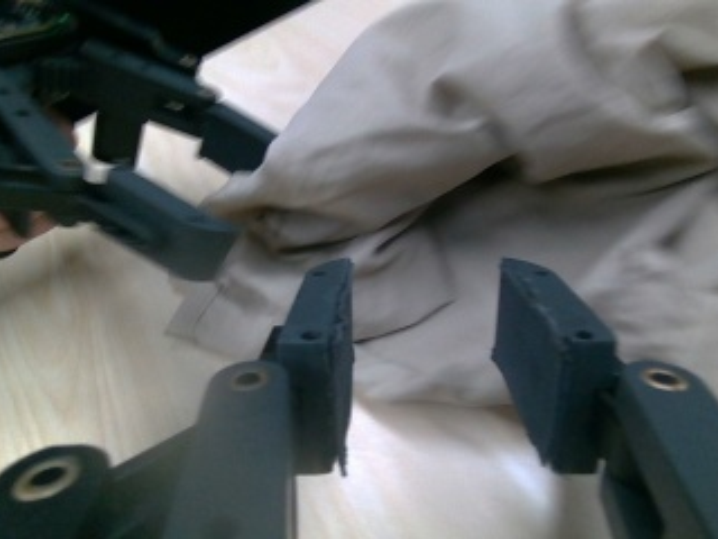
depth at the surface at [687, 257] (cm) = 16
the surface at [292, 41] observed depth (cm) = 35
distance the surface at [586, 499] to the surface at [687, 257] (cm) = 9
the surface at [586, 499] distance from viewpoint (cm) = 12
viewer distance to the surface at [416, 322] (cm) = 18
depth excess of the surface at [467, 232] over the surface at [703, 250] (cm) = 4
